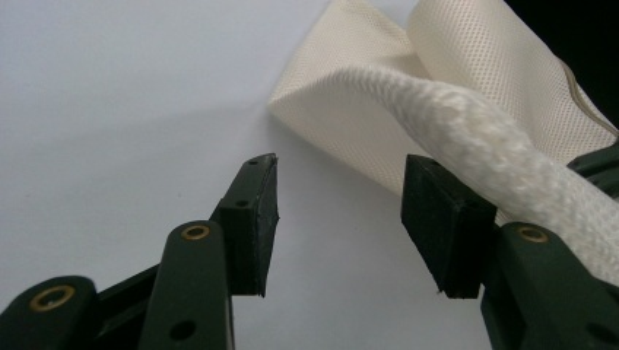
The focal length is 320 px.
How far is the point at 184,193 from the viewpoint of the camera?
0.189m

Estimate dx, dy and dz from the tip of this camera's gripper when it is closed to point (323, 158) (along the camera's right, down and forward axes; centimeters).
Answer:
(0.0, -1.5, 12.5)

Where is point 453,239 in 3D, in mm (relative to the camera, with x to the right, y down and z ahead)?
(35, 16, 76)

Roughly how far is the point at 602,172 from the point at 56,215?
1.082ft

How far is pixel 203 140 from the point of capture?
0.208 m

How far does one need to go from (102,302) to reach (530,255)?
8.5cm

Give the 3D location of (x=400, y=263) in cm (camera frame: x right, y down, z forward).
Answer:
(6.3, 6.1, 22.1)

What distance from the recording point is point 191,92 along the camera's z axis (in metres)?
0.220

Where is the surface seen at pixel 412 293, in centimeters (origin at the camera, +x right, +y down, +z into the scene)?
(6.9, 8.0, 21.3)

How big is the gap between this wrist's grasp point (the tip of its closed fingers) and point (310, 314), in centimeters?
10.8

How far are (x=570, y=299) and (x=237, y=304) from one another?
156 millimetres

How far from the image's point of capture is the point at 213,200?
0.193 meters

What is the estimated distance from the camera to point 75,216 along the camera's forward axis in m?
0.163

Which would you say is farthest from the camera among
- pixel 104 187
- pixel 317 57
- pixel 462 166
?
pixel 317 57

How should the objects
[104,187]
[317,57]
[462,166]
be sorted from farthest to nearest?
[317,57]
[104,187]
[462,166]

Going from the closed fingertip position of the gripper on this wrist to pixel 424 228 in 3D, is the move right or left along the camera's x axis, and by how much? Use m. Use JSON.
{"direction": "right", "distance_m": 0.023}

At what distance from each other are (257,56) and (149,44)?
7.9cm

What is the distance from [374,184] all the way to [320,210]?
0.052 m

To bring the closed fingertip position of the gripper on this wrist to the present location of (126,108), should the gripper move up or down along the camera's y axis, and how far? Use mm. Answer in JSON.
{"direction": "up", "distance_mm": 44}

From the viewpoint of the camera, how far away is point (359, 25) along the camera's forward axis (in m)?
0.316

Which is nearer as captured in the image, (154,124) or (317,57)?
(154,124)

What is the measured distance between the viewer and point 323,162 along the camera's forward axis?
0.235 meters

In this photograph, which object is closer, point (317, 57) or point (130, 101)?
point (130, 101)

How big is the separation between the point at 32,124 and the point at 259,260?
0.581ft

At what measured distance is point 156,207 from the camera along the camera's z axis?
0.589 ft

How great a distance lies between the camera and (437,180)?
8.6cm

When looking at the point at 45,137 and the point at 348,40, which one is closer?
the point at 45,137
